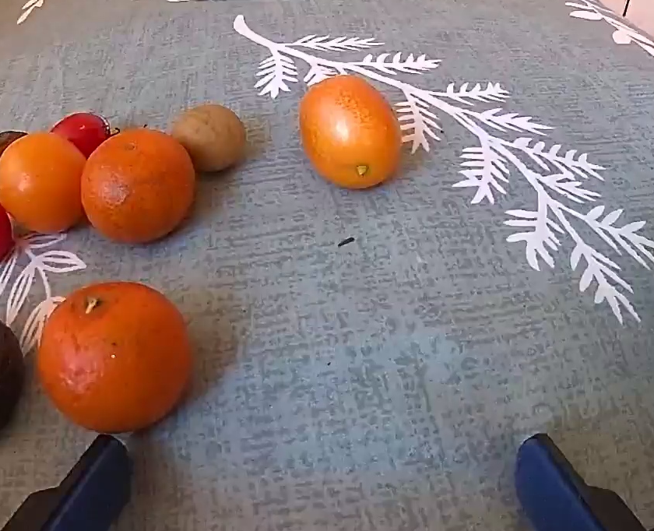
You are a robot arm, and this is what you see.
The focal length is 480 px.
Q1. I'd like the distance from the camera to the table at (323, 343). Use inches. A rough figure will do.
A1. approx. 5 inches

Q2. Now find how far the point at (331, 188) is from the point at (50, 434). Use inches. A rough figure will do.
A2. approx. 5 inches

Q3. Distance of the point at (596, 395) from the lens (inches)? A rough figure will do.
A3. approx. 5 inches

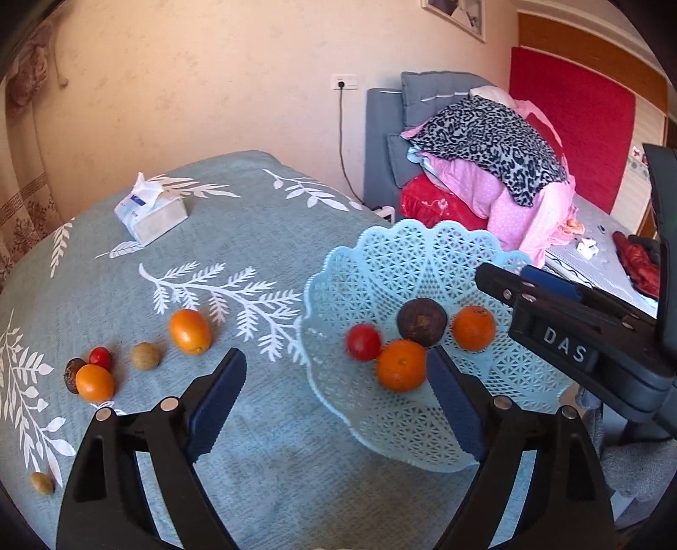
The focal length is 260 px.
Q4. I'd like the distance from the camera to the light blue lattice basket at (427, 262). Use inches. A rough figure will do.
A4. approx. 10 inches

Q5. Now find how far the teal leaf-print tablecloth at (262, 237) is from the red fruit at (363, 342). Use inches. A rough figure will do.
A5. approx. 8 inches

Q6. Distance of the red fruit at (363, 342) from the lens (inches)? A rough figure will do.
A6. approx. 7 inches

